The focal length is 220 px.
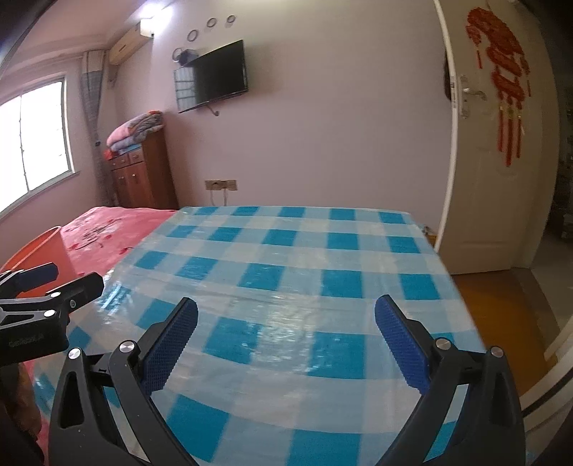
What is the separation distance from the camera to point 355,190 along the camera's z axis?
1.414 meters

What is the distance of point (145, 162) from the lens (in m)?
1.644

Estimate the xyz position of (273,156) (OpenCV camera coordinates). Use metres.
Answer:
(-0.109, -0.579, 1.508)

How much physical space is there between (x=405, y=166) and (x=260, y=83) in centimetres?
112.1

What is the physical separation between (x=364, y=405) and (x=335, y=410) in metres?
0.025

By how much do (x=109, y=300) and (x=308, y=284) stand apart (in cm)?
31.8

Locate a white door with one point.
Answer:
[497, 151]

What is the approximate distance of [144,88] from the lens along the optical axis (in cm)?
157.2

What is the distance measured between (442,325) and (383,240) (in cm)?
20.1

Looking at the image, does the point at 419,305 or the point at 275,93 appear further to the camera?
the point at 275,93

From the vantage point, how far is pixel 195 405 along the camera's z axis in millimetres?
145

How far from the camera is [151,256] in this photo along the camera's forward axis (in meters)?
0.365

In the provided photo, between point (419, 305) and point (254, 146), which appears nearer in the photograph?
point (419, 305)

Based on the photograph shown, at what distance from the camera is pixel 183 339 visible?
9.1 cm

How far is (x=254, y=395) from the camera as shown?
160 millimetres

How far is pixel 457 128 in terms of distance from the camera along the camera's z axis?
2.187 feet

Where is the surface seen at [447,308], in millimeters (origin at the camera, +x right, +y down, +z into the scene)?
(207, 92, 222)

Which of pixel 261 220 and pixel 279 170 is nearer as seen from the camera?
pixel 261 220
